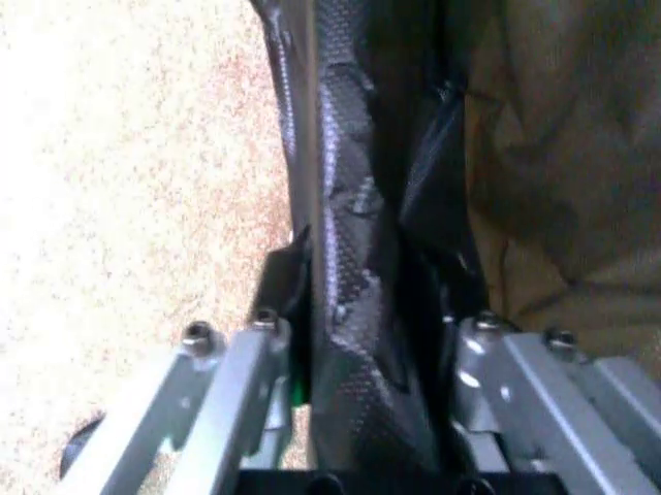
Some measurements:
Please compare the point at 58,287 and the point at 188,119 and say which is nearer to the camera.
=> The point at 58,287
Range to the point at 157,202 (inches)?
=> 12 inches
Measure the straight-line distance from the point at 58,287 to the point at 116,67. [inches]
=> 6 inches
